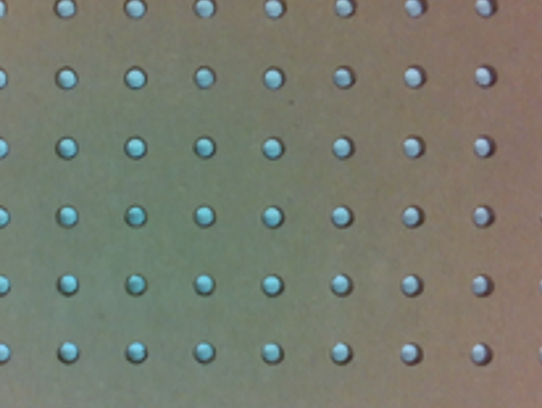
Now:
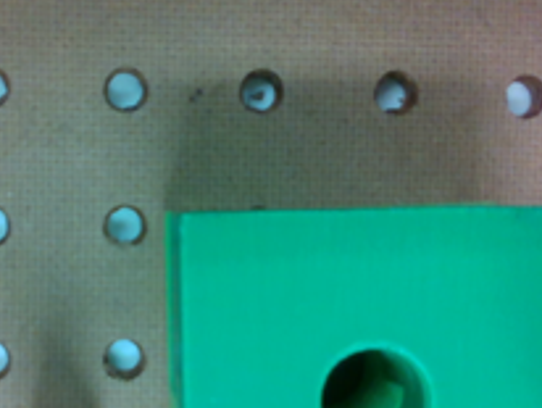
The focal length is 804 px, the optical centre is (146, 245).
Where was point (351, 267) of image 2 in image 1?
out of view
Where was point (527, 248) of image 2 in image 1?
out of view
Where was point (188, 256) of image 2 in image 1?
out of view
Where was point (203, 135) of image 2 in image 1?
out of view
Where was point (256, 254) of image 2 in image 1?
out of view
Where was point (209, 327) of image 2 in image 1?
out of view
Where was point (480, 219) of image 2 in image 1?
out of view
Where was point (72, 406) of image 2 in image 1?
out of view
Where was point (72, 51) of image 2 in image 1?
out of view
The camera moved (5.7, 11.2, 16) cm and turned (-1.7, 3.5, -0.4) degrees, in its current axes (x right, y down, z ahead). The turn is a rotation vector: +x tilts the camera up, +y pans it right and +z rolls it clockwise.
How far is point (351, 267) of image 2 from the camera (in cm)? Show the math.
Same point in image 1: out of view, so can't triangulate
Depth ≈ 12.3 cm
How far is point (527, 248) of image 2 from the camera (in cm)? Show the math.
Same point in image 1: out of view, so can't triangulate
Depth ≈ 12.4 cm
